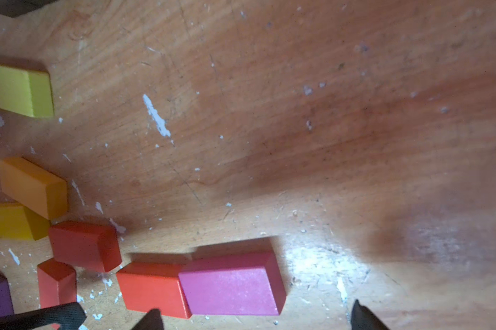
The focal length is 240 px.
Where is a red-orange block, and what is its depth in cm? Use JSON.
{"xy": [84, 244], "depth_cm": 17.8}
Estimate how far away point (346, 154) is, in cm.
11.0
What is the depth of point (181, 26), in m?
0.127
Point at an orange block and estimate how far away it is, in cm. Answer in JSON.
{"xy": [148, 282], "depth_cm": 16.1}
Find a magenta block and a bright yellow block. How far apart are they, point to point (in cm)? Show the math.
Magenta block: pixel (235, 285), depth ≈ 13.3 cm
Bright yellow block: pixel (6, 87), depth ≈ 17.0 cm
Difference across the image ≈ 20.4 cm
Depth difference = 17.0 − 13.3 = 3.7 cm
Total distance = √(difference across the image² + depth difference²) = √(20.4² + 3.7²) = 20.7 cm
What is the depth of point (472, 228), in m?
0.097
